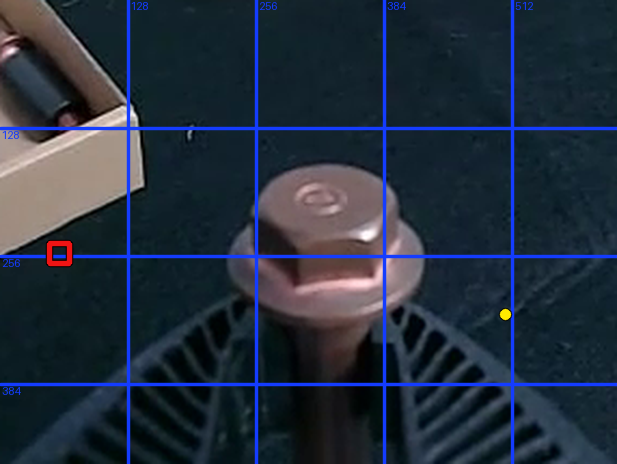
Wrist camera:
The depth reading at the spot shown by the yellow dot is three hundred twenty-three millimetres.
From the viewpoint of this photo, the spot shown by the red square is three hundred twenty-three millimetres away.
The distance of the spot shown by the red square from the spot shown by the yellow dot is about one hundred forty-six millimetres.
